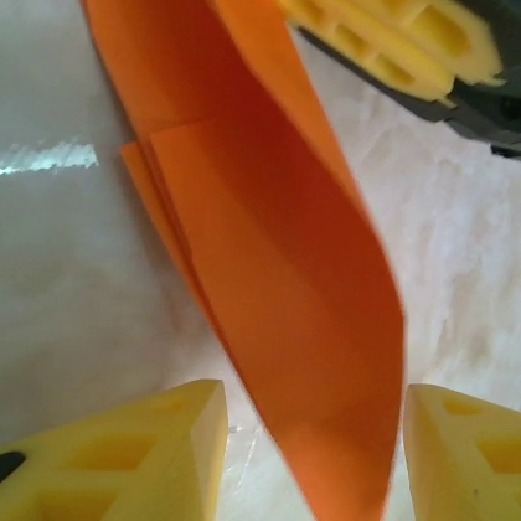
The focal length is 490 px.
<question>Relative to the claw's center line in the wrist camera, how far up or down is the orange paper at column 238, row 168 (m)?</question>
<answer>up: 0.041</answer>
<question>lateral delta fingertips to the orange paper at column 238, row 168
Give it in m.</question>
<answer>left: 0.015</answer>
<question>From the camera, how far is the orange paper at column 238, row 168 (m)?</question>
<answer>0.093</answer>
